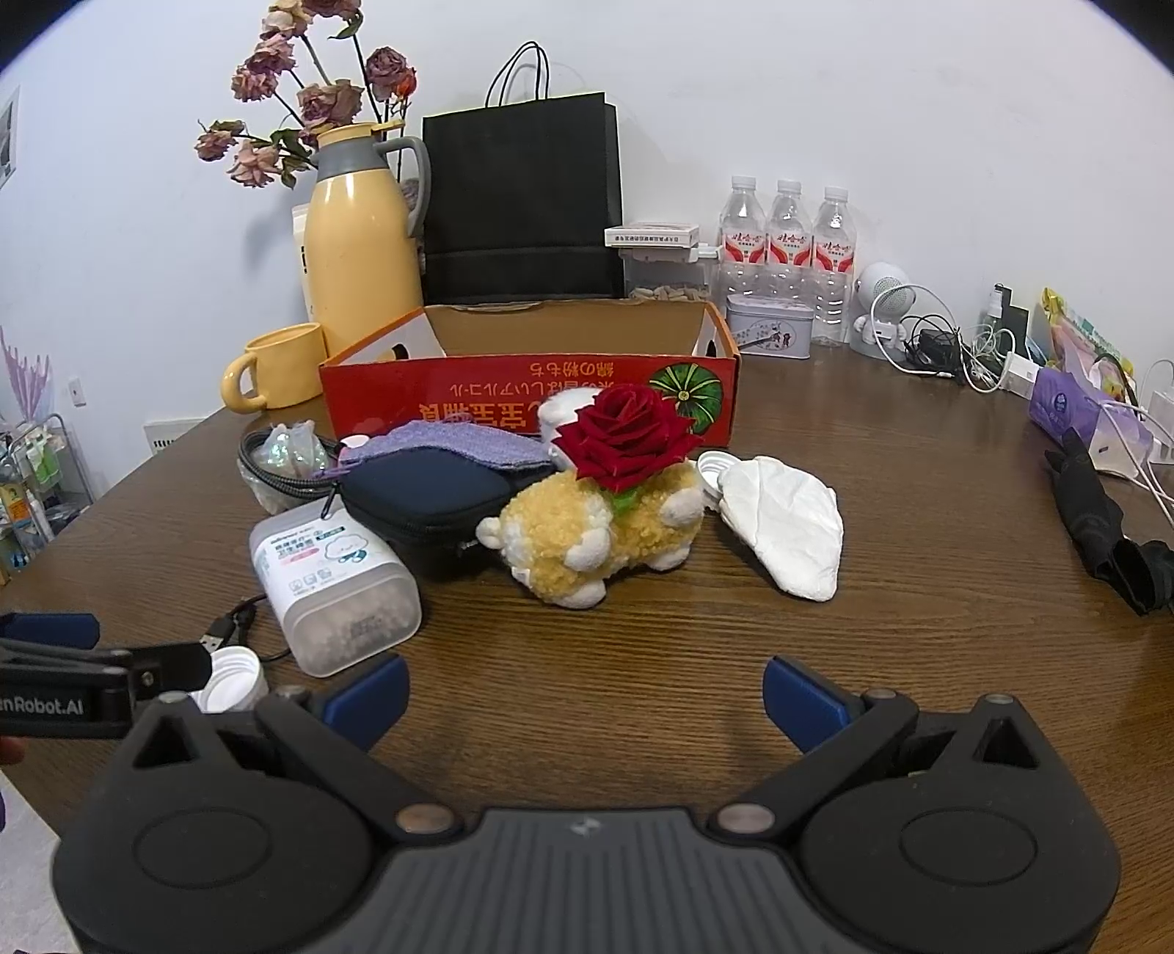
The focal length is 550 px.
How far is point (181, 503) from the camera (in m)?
0.363
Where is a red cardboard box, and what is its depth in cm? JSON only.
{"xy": [486, 362], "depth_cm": 37.0}
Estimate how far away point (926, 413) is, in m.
0.467
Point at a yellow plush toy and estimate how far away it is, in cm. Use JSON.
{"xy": [629, 505], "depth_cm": 23.9}
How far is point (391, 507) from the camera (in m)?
0.237
